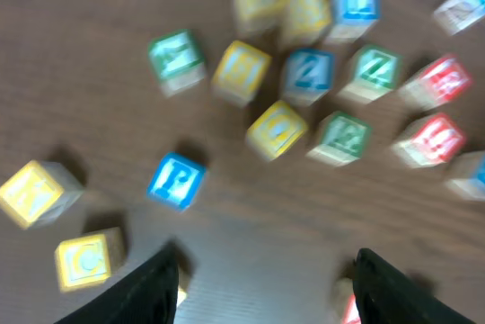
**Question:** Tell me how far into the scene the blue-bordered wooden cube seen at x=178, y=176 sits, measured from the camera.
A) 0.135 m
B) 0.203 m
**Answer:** B

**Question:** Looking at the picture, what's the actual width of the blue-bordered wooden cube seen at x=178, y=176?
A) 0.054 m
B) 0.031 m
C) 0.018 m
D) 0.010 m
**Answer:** B

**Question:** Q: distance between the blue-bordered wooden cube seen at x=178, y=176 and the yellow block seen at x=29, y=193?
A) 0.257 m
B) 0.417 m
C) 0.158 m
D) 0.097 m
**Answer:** D

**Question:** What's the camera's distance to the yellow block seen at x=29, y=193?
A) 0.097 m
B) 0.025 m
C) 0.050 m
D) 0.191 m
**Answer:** D

